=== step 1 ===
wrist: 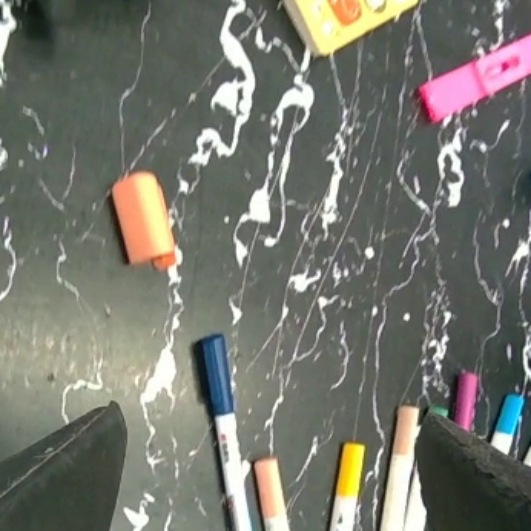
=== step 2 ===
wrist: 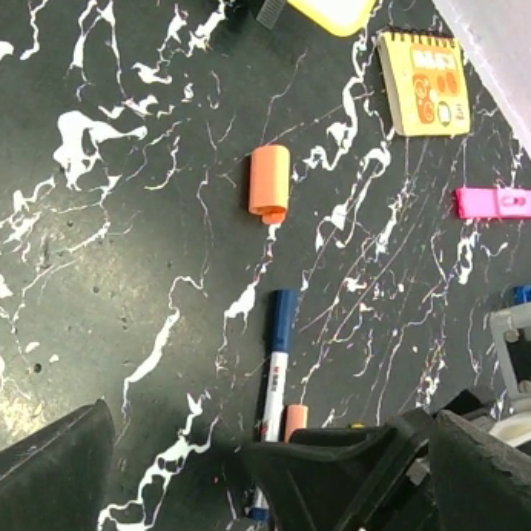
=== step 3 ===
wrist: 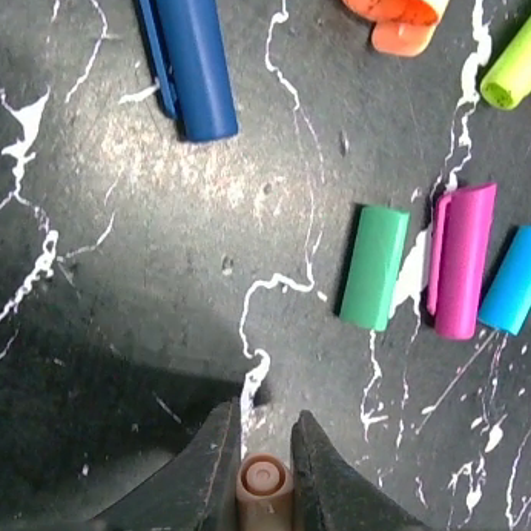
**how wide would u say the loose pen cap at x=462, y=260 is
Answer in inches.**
0.6

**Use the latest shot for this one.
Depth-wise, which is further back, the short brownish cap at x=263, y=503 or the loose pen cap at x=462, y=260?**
loose pen cap

